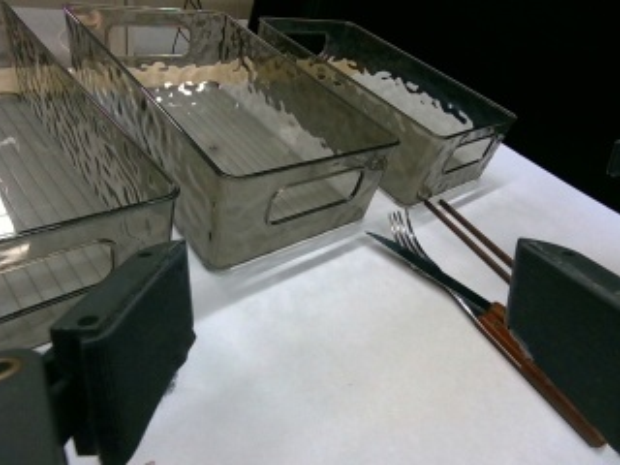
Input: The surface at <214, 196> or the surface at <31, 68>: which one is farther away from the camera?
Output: the surface at <31, 68>
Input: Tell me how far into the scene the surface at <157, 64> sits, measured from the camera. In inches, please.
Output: 16.9 inches
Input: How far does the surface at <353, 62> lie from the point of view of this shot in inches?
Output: 22.3 inches
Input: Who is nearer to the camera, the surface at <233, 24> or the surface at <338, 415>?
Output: the surface at <338, 415>
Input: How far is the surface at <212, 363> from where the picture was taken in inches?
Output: 8.9 inches
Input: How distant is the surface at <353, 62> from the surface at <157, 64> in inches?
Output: 10.3 inches
